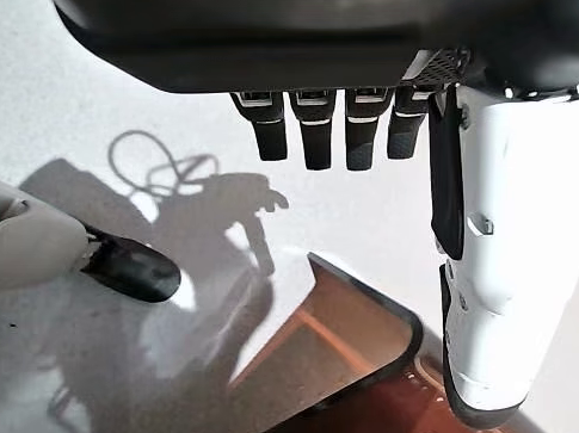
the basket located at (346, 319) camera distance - 60 cm
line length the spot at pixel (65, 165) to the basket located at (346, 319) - 44 cm
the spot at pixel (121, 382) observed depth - 52 cm
